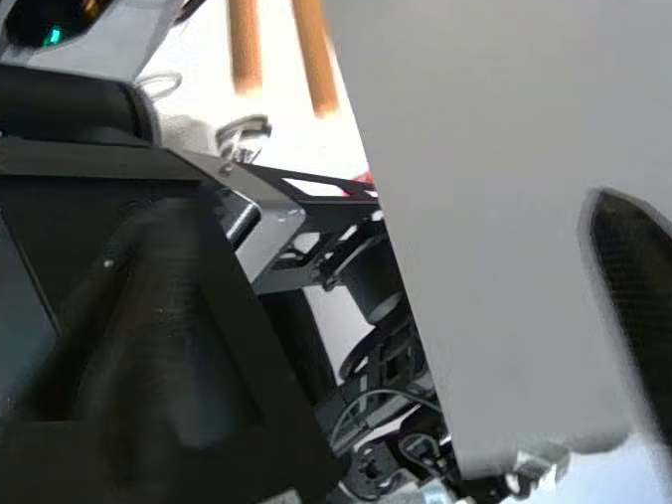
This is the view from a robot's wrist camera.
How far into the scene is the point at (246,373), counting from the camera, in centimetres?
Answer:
~41.3 cm.
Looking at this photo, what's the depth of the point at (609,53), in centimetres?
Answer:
~20.0 cm.
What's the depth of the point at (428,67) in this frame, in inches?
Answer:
~8.7 in.
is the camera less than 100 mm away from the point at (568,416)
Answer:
No.
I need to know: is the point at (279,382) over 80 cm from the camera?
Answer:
No.
